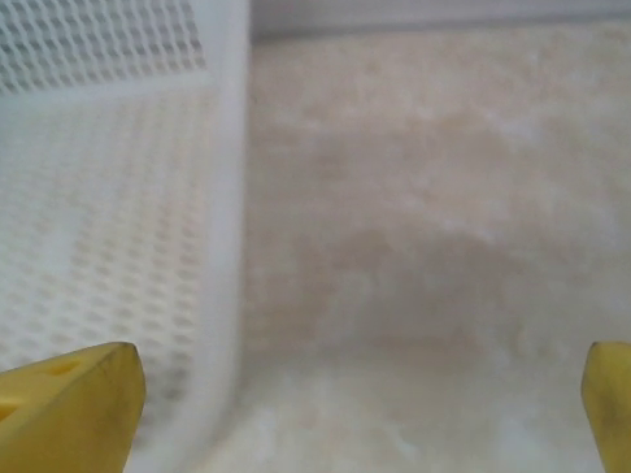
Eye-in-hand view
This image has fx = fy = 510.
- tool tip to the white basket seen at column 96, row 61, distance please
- It's 389 millimetres.
